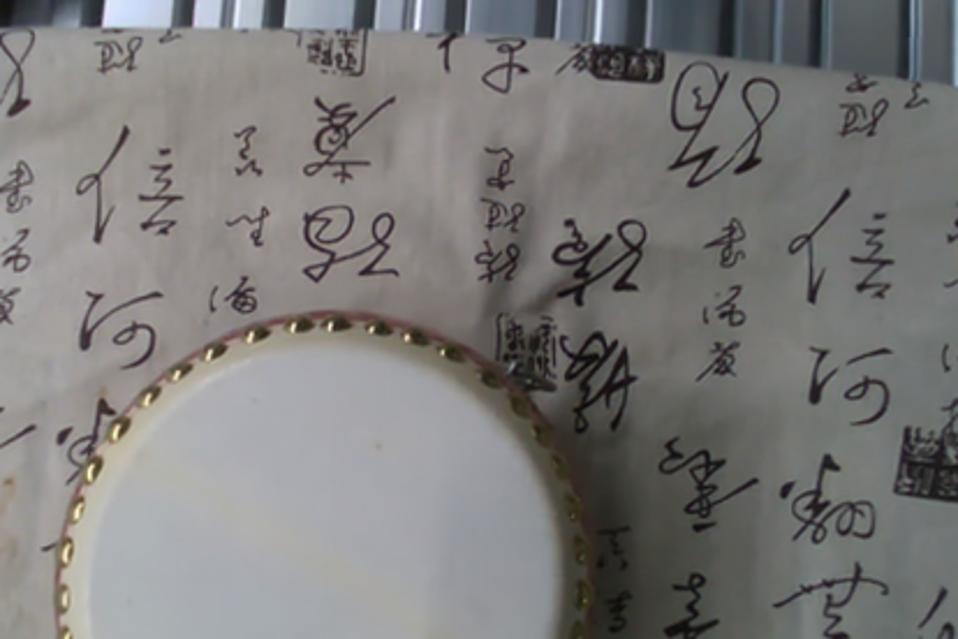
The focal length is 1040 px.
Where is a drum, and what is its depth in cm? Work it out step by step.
Location: (325, 547)
Edge pixels: (65, 524), (581, 524)
Size in the image = 581 - 65 = 516 px
Actual size ≈ 15.3 cm
Depth = focal length * actual size / size in the image = 1040 * 15.3 / 516 = 30.8 cm
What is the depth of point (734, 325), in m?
0.423
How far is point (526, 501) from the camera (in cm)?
30.6
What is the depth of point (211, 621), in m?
0.300
